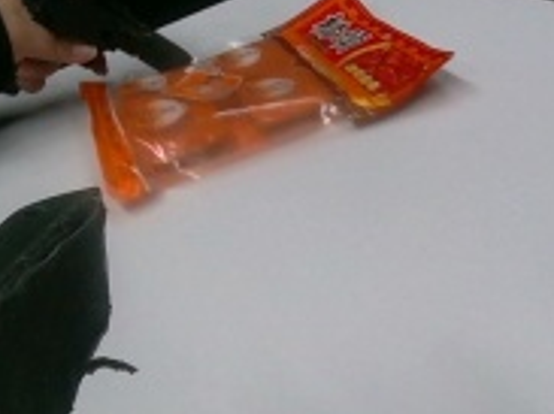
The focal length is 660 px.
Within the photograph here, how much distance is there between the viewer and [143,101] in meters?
0.513

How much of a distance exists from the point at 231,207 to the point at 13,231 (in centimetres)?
32.9

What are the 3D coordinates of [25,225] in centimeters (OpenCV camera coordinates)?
(-3.1, 0.2, 8.3)

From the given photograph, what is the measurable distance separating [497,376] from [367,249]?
102 mm

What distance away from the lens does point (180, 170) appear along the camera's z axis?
1.486 ft

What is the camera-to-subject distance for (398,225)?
1.210 ft

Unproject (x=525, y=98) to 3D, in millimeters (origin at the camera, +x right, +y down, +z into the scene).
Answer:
(170, -75, 446)

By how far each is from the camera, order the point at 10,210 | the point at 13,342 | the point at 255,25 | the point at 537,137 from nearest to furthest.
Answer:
1. the point at 13,342
2. the point at 537,137
3. the point at 10,210
4. the point at 255,25

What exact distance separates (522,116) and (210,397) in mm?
273

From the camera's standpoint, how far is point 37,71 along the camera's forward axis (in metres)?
0.516

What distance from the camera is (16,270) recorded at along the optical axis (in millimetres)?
72

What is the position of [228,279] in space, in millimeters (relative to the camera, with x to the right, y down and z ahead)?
(-26, 39, 359)

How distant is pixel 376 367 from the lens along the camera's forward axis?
0.296 metres

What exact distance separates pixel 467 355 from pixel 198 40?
428mm

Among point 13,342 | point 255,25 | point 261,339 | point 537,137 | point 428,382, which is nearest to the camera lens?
point 13,342

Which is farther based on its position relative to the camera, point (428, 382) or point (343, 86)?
point (343, 86)

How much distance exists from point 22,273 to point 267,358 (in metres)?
0.250

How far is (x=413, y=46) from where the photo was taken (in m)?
0.492

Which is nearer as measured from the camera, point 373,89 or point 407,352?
point 407,352

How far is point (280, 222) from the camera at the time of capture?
39.0 cm

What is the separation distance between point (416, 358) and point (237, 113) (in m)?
0.244

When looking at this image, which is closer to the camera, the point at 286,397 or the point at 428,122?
the point at 286,397

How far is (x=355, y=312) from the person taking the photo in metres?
0.324
